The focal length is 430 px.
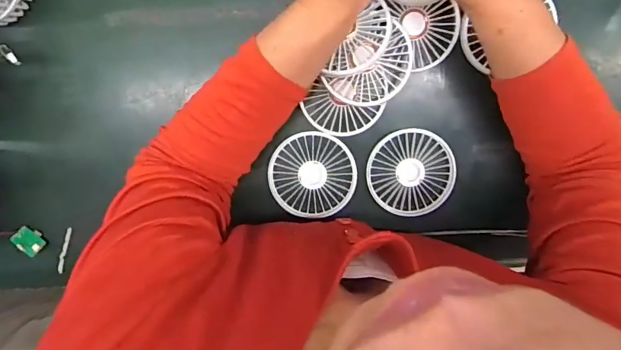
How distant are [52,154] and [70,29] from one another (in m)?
0.130

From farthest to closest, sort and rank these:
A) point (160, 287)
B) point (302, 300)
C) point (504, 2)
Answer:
1. point (504, 2)
2. point (302, 300)
3. point (160, 287)

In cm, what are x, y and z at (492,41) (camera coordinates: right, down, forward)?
(13.9, -10.2, 32.8)

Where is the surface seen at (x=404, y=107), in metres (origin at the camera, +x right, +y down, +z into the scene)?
(0.096, -0.068, 0.438)

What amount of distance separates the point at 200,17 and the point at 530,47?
0.302 m

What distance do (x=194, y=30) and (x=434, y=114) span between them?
258mm

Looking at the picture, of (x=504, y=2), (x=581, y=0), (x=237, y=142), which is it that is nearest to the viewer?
(x=504, y=2)

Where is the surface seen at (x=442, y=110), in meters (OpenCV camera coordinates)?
(0.134, -0.065, 0.439)

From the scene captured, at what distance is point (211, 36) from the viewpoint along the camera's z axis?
17.19 inches

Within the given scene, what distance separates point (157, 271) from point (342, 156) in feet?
0.794

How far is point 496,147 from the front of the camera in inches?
17.63

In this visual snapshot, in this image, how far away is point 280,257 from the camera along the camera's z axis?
31.5 centimetres

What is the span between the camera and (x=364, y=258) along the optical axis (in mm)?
354

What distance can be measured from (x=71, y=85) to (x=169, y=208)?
0.235 metres

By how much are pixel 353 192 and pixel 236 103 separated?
0.169 m

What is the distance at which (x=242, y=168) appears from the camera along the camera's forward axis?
0.396m

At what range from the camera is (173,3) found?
428mm

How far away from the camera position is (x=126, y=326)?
0.694ft

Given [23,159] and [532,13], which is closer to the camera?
[532,13]

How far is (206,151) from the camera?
34.6 centimetres

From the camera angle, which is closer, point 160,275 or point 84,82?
point 160,275

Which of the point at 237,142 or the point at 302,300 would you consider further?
the point at 237,142

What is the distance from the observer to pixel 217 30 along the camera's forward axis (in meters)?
0.435
